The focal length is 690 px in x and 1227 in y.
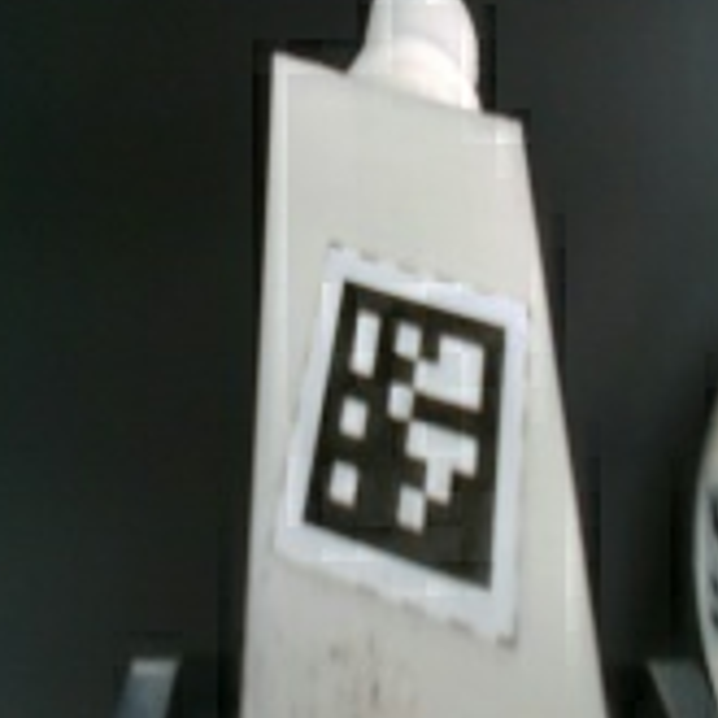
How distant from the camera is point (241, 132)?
0.721ft

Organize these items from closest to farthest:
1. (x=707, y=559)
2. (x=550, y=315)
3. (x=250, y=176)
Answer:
(x=707, y=559) < (x=550, y=315) < (x=250, y=176)

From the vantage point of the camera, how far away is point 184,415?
21.5 cm

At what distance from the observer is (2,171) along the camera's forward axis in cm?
23.5

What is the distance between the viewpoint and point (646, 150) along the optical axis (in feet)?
0.645

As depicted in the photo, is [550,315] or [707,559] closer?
[707,559]

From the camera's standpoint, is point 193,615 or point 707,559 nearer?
point 707,559

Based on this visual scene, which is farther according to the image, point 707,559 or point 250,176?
point 250,176

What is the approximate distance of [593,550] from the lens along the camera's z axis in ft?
0.623

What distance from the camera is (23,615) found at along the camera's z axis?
219mm

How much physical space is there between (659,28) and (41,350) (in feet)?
0.655

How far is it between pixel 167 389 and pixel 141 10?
7.3 cm

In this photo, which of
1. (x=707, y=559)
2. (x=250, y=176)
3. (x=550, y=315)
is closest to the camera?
(x=707, y=559)

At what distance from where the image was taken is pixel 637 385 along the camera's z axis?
0.191 meters

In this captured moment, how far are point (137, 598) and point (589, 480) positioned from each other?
0.446 feet

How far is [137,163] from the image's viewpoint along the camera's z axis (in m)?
0.226

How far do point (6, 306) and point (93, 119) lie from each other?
0.045 meters

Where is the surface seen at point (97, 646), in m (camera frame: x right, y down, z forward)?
(-0.080, 0.050, 0.214)

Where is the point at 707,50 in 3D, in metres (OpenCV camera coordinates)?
(0.100, -0.050, 0.196)

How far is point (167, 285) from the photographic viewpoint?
22.0 cm

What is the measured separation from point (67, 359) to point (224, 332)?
53 mm

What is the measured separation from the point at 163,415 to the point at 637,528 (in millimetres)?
141

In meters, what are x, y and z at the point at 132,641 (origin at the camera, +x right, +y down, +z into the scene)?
(-0.069, 0.049, 0.212)
